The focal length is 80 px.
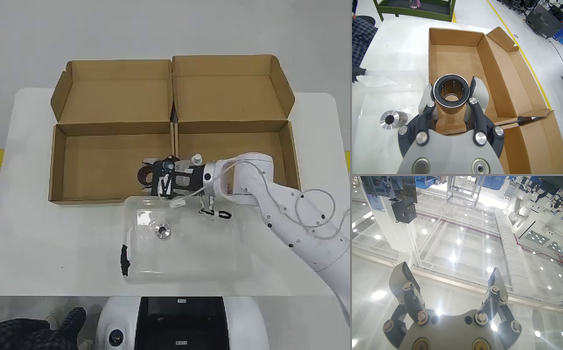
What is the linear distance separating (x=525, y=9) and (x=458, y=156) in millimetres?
4080

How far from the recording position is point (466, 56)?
31.8 cm

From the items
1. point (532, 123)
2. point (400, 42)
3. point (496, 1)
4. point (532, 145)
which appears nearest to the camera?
point (532, 145)

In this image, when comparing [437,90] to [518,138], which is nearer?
[437,90]

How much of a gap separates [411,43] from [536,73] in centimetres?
183.6

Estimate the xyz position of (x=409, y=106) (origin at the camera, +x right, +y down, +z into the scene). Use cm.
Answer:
(-12.6, 6.2, 21.6)

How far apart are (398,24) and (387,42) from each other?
120 millimetres

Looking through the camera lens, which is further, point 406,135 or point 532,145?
point 532,145

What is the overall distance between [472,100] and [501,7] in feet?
11.45

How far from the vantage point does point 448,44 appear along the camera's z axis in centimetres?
32.5

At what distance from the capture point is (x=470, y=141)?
0.06 meters

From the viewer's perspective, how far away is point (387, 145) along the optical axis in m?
0.17

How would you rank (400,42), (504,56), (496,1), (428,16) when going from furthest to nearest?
(496,1) > (428,16) > (504,56) > (400,42)

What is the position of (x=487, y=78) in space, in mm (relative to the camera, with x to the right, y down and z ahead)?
(119, -23, 286)

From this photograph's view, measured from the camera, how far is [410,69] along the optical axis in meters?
0.26

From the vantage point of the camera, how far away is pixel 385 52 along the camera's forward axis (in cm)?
26.9

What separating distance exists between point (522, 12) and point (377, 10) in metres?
4.02

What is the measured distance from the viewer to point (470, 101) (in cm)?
8.8

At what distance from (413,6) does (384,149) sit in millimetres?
1084

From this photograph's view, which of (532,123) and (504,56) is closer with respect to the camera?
(532,123)

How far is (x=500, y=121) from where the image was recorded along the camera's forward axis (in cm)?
18.1

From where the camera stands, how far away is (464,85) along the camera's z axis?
4.39 inches

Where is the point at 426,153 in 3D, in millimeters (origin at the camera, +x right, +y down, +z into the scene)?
(-19, 45, 49)
